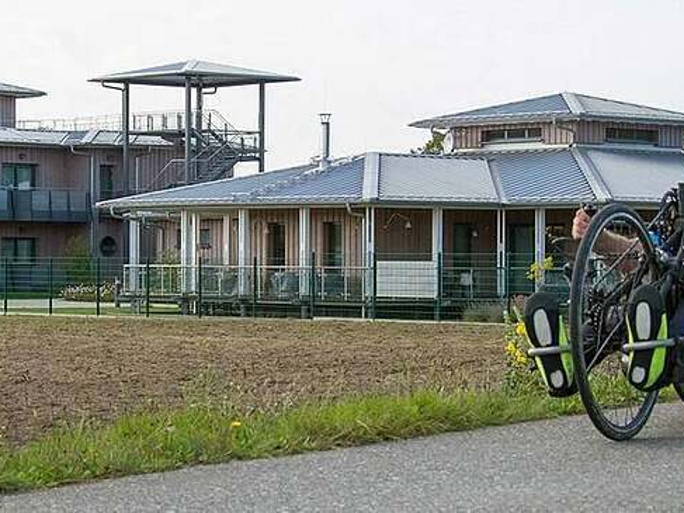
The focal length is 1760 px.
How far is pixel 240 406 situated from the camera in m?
10.7

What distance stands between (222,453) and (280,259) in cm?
3514

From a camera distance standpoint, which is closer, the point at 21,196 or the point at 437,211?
the point at 437,211

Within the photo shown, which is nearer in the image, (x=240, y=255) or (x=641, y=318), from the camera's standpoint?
(x=641, y=318)

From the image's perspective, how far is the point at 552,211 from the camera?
1662 inches

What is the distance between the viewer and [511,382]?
10516 millimetres

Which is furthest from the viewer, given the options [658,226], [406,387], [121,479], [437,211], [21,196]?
[21,196]

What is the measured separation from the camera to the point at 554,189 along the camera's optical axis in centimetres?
4065

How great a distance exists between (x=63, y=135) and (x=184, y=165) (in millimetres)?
7118

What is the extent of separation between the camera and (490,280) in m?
35.5

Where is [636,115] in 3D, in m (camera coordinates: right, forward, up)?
(7.63, 45.54, 3.63)

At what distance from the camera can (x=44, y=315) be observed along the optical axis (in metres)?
39.1

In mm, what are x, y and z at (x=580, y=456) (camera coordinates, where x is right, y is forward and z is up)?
(1049, 7742, -877)

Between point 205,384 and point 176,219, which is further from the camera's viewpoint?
point 176,219

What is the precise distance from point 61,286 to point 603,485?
4318 cm

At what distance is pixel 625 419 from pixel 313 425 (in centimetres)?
152

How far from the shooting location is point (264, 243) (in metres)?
43.3

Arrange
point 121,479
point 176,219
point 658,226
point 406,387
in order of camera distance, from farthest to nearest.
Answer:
point 176,219
point 406,387
point 658,226
point 121,479

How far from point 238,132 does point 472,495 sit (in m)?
56.3

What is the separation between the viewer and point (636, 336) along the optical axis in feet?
26.1

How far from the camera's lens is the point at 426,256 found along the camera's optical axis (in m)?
40.9

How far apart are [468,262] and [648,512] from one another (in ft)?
106

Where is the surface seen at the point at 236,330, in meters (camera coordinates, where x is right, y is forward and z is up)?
(-1.85, 31.08, -1.31)
